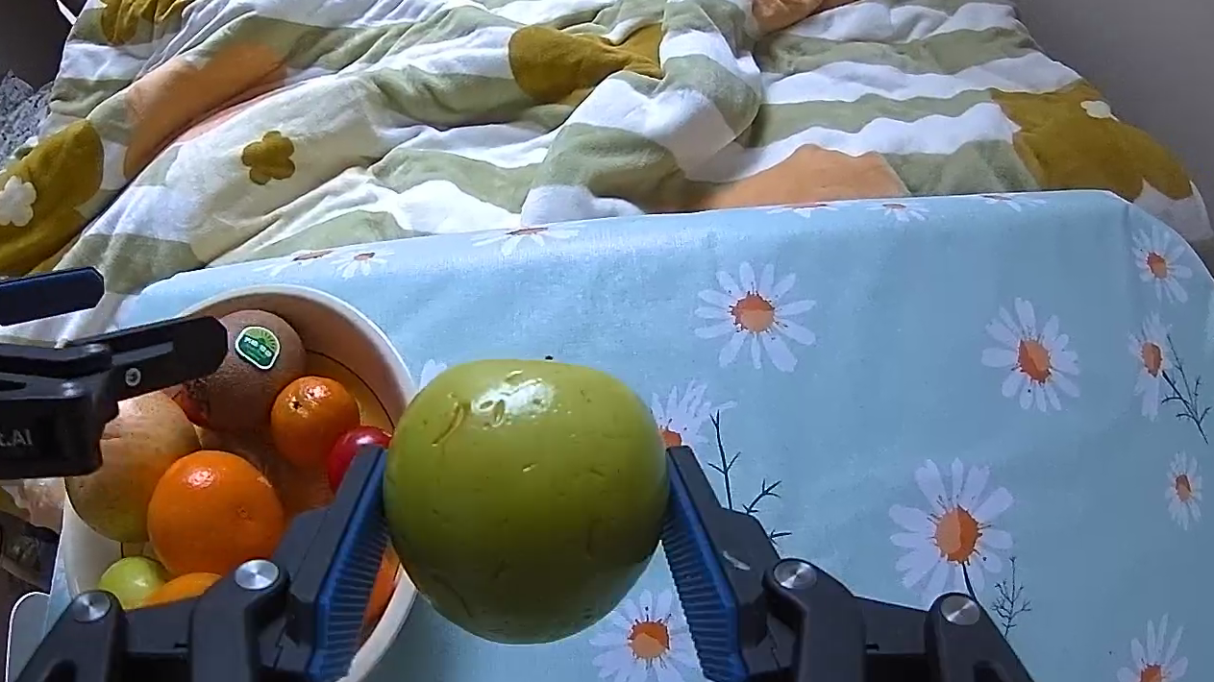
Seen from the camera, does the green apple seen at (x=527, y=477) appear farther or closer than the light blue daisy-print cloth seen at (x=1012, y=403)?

Closer.

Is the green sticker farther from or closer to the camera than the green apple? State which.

Farther.

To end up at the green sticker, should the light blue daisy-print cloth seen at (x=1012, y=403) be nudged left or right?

Left.

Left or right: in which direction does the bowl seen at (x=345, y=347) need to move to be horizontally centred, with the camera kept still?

Right.

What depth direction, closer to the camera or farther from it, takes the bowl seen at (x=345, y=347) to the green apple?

Closer.

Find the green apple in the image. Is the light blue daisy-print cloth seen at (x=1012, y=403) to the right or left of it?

Right.

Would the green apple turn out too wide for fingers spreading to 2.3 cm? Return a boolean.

True

